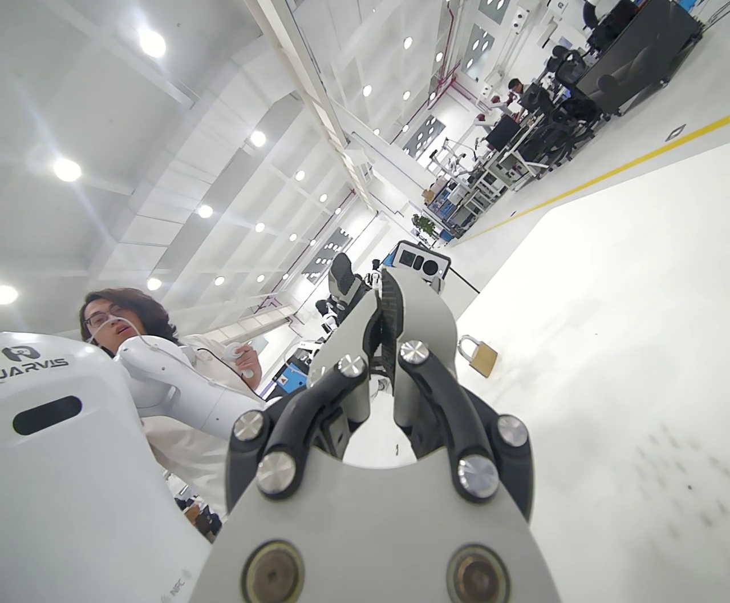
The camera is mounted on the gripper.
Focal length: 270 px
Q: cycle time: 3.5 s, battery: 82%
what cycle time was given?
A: the cycle time given was 3.5 s.
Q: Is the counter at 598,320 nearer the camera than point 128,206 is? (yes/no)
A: yes
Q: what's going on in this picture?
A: a robot gripper reaches out beside a white table with a padlock on it, while a person with glasses stands by a white robot in a big bright workspace.
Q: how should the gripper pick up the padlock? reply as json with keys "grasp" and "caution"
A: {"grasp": "close the fingers on the two sides of the lock's body", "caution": "it's smooth metal, so grip firmly enough that it doesn't slip"}
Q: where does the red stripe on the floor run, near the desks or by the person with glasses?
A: near the desks, but it's yellow
